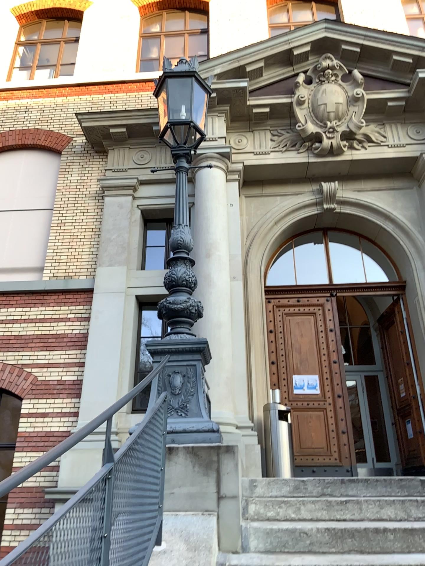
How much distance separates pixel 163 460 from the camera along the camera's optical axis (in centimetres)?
298

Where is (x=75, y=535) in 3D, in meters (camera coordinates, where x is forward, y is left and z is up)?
(1.47, 0.42, -0.80)

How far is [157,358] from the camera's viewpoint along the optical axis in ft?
11.6

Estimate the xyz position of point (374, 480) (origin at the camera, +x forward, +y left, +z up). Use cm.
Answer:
(333, -115, -144)

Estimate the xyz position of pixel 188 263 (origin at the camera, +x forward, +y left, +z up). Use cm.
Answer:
(397, 20, 12)

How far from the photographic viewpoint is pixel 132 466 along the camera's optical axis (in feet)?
7.08

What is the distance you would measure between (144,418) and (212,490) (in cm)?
83

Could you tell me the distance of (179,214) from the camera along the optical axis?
4223 millimetres

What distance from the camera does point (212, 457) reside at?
2.99 m

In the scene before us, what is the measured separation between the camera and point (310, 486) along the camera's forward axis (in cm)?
338

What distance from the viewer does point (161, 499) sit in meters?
2.42

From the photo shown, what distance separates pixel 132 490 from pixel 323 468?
1934 millimetres

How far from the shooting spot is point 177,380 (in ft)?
11.2

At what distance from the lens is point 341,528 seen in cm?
272
